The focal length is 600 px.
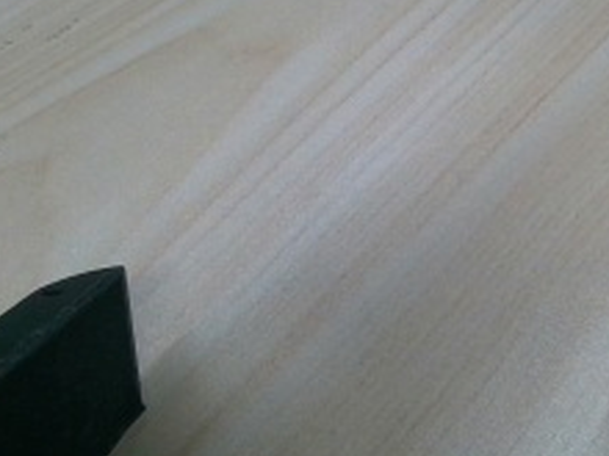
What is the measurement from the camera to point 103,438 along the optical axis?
0.078 meters

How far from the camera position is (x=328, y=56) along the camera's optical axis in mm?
133

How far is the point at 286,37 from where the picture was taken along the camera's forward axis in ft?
0.451

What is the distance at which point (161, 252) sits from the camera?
11.4 centimetres

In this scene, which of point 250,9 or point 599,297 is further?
point 250,9

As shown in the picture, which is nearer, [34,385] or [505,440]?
[34,385]

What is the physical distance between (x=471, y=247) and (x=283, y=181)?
38 mm

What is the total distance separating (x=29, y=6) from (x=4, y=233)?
0.061 m

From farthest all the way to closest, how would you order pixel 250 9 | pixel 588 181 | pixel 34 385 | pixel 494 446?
pixel 250 9 > pixel 588 181 > pixel 494 446 > pixel 34 385

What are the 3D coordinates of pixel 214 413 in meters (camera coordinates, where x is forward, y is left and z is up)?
(0.099, 0.014, -0.030)

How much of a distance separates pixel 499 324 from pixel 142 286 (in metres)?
0.064

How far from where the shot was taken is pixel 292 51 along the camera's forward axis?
135 mm

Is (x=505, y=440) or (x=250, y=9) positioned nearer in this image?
(x=505, y=440)

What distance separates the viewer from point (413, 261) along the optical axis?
4.26 inches

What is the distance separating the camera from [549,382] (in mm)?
95

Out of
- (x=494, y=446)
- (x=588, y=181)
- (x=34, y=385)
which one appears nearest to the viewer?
(x=34, y=385)

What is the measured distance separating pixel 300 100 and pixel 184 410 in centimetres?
6.6

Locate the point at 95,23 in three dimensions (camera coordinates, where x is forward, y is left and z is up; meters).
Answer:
(0.145, 0.047, 0.047)

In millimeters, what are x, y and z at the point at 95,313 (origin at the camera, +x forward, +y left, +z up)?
(77, 25, -11)

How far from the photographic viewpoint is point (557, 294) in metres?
0.102

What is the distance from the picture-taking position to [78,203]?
4.77 inches
